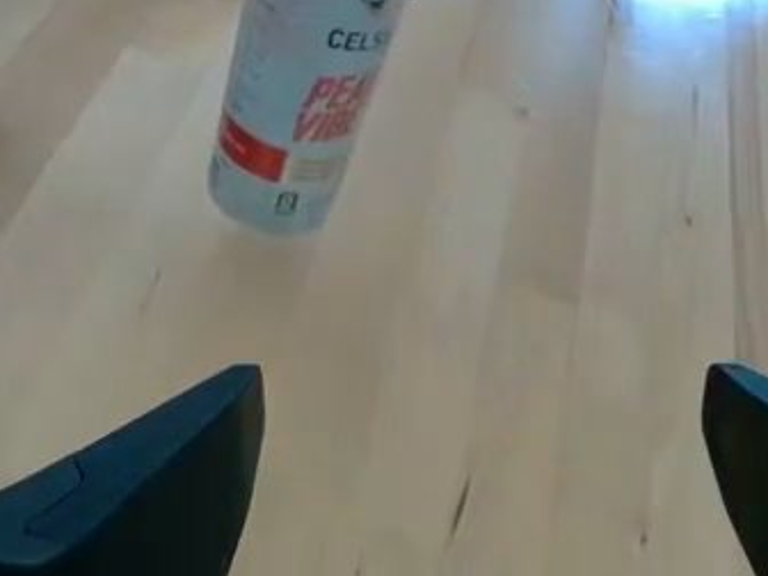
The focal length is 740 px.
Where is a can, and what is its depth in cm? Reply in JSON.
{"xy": [323, 5], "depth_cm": 25.8}
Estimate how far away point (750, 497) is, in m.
0.09
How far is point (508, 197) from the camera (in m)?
0.43
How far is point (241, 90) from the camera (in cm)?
29.3
